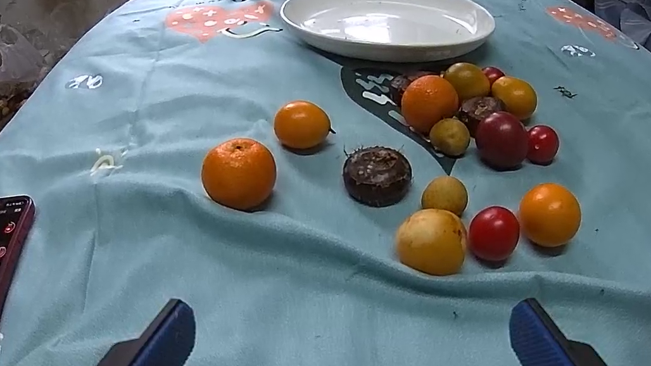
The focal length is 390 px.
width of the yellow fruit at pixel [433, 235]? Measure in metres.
about 0.036m
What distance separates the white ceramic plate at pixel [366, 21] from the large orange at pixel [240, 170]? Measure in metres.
about 0.332m
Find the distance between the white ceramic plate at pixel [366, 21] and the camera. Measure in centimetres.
about 46.5cm
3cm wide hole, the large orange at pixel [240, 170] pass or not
nope
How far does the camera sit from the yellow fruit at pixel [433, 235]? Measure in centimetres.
about 18.4cm
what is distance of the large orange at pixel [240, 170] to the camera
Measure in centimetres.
about 21.6cm
